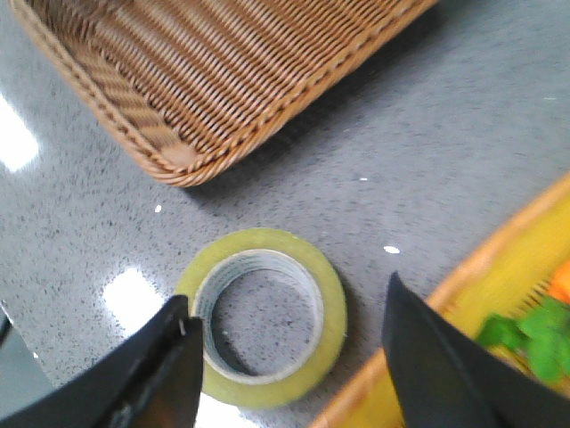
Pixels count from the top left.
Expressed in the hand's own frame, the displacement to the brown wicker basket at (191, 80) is 82 mm left, 38 mm up and 284 mm forward.
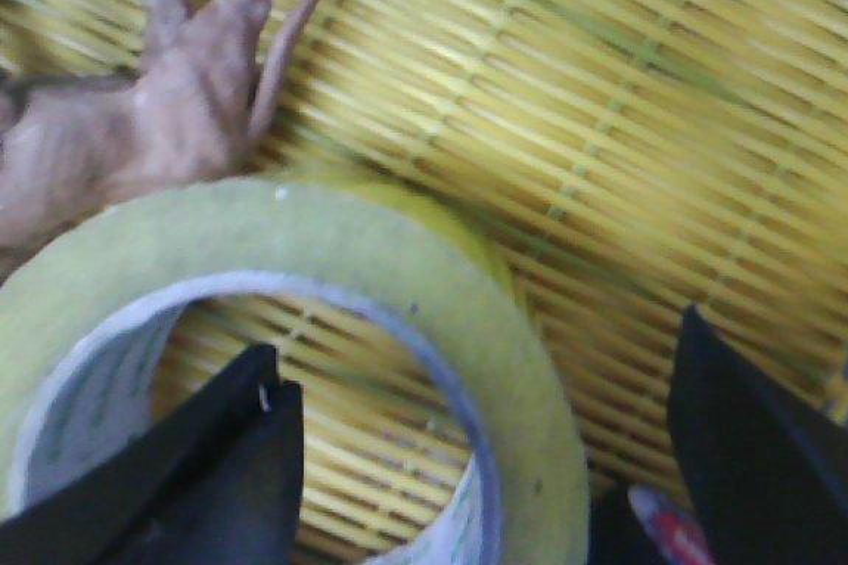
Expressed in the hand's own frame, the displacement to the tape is 67 mm left, 9 mm up and 11 mm forward.
